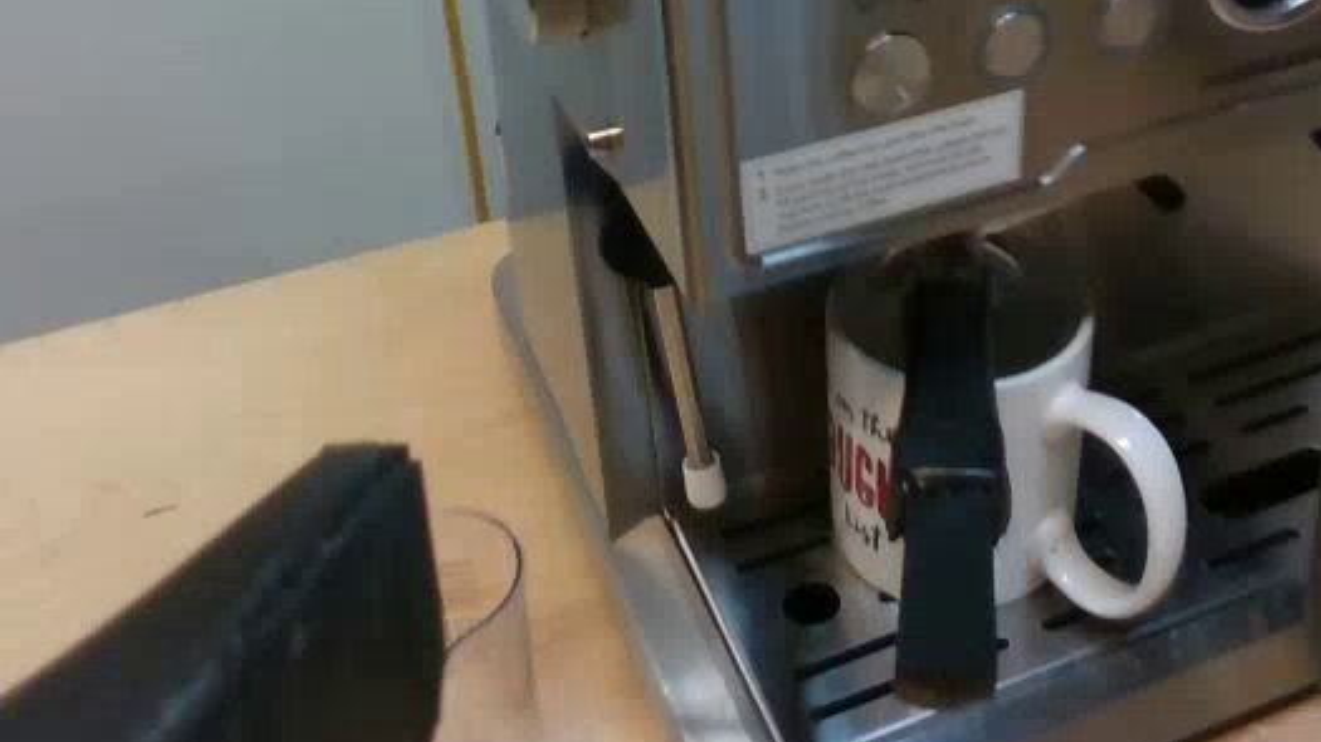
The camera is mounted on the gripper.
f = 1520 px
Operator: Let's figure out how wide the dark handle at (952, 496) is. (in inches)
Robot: 1.0in
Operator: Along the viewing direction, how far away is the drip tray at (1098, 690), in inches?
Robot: 18.3in
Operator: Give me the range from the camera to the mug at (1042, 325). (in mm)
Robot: 451mm
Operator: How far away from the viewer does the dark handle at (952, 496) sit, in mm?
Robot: 334mm
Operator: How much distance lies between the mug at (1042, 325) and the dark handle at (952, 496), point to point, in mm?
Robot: 126mm
